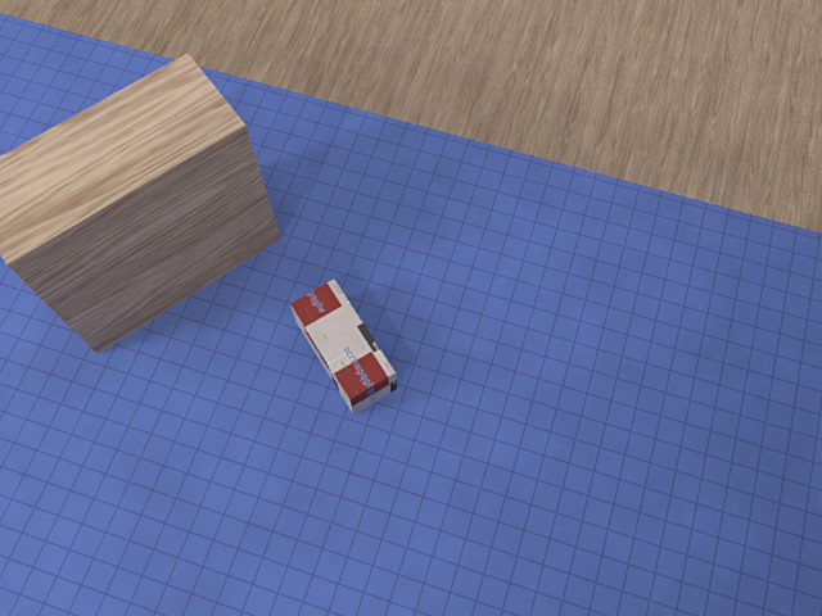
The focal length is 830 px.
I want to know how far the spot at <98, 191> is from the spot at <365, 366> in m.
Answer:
Around 0.205 m
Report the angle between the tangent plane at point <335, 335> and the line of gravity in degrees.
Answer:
Around 90 deg
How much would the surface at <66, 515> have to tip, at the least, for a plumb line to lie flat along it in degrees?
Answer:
Around 90 deg
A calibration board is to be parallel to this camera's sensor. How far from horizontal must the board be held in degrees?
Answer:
Around 24 deg
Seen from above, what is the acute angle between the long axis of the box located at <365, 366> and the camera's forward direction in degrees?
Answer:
Around 31 deg
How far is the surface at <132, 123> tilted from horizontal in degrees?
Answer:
Around 0 deg
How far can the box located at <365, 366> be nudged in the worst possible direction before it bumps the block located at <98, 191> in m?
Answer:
Around 0.068 m
